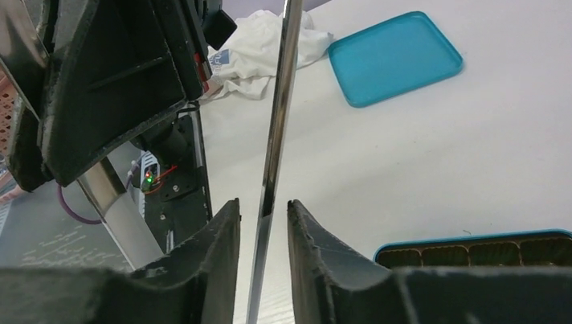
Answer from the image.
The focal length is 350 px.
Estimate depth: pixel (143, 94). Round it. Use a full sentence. Pixel (143, 94) has a depth from the camera of 6 inches.
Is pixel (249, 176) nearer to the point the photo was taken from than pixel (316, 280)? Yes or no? no
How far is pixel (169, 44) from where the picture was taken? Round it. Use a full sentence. The camera is separated from pixel (169, 44) by 6 inches.
